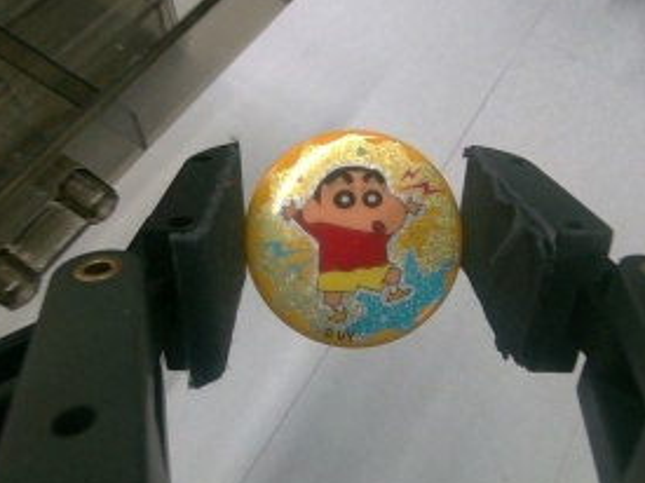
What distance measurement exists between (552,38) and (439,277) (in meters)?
0.23

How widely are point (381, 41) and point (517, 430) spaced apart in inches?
7.50

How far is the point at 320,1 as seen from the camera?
0.876 ft

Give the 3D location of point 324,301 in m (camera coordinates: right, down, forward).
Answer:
(0.000, 0.011, 0.091)

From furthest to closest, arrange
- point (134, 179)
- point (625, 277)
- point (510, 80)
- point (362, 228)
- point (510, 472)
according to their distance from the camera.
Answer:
point (510, 80), point (134, 179), point (510, 472), point (362, 228), point (625, 277)

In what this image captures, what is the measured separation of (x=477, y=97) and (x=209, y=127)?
130 millimetres

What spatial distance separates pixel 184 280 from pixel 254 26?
11.1cm

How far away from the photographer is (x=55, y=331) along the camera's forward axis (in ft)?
0.20

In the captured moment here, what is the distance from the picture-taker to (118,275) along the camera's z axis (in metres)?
0.07

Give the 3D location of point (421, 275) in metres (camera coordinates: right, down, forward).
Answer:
(0.018, 0.006, 0.092)

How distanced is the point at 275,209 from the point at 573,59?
24.0cm

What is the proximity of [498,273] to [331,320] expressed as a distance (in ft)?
0.10

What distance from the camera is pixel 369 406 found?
18.5cm

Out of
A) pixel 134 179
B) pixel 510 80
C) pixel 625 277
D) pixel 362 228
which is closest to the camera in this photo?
pixel 625 277

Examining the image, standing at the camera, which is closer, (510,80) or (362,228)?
(362,228)

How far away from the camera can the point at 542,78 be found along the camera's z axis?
25.8cm

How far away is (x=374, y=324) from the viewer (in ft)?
0.30

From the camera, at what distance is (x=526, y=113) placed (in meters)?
0.25

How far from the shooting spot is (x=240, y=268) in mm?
94

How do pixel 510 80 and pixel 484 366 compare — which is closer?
pixel 484 366

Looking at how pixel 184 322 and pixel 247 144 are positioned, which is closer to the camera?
pixel 184 322

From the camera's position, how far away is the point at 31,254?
11.1 centimetres

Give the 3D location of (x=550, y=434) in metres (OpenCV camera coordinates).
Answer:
(0.083, 0.070, 0.186)
